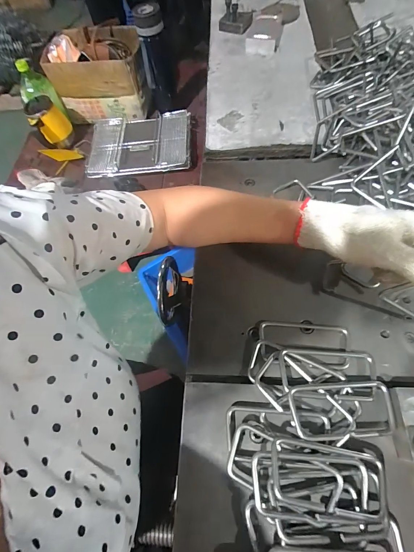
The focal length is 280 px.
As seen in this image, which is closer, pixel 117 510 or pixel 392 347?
pixel 117 510

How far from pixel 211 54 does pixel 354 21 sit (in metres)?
0.429

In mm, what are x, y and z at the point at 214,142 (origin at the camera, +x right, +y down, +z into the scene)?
(14, -243, 516)

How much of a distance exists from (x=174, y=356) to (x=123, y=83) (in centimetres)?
100.1

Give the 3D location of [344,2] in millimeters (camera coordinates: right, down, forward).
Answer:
(352, -701, 726)

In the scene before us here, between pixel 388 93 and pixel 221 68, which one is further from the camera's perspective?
pixel 221 68

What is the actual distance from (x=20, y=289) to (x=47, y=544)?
7.37 inches

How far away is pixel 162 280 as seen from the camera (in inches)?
22.29

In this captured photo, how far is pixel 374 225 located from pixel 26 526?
1.225 ft

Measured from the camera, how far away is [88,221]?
1.004 ft

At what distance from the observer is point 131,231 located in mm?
350

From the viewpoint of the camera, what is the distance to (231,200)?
0.357 meters

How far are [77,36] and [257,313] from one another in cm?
114.0

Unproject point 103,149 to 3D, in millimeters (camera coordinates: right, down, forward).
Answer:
(-324, -396, 886)

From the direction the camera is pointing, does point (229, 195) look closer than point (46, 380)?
No

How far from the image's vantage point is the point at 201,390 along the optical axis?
1.071 feet

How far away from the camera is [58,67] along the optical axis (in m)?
0.878

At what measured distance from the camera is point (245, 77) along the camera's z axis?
23.69 inches

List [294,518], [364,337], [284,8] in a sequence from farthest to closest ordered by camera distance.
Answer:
[284,8] > [364,337] > [294,518]

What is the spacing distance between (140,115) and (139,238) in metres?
0.789

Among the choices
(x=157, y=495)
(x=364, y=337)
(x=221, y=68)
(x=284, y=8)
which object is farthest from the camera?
(x=284, y=8)

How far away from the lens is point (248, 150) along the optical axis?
50.3 cm

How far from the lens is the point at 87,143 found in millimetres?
945
